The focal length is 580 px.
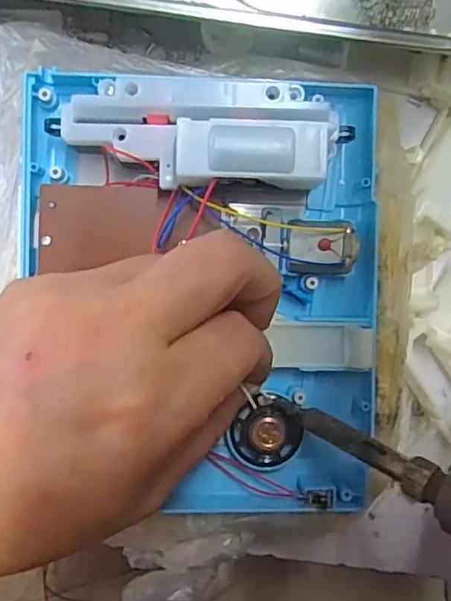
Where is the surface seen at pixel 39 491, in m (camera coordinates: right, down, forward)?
(-0.049, 0.050, 0.155)

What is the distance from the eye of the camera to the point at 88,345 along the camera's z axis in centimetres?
15.4

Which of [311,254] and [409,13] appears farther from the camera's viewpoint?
[409,13]

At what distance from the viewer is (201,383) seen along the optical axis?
16.3 cm

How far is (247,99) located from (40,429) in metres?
0.131

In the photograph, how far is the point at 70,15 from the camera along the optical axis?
246 mm

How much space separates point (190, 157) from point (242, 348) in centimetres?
6.5

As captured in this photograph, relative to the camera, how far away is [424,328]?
0.251 m

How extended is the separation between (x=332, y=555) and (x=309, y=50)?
0.229 metres

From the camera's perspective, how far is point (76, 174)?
0.743ft

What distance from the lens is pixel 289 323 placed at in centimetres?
22.9

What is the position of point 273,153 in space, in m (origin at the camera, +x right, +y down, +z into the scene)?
(0.016, -0.049, 0.191)

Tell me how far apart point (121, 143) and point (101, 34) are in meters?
0.077

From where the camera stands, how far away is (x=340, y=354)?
22.5 cm

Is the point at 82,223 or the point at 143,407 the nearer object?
the point at 143,407

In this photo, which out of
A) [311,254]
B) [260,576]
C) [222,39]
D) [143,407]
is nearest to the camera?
[143,407]

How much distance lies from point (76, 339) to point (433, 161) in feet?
0.552

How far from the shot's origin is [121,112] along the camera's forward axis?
0.670ft

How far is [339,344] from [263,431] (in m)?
0.044

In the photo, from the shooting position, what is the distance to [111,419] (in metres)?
0.151

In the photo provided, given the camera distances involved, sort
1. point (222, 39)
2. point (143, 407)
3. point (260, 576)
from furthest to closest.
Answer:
point (260, 576) > point (222, 39) > point (143, 407)

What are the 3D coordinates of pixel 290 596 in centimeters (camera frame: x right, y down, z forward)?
(3.7, 17.0, 33.9)
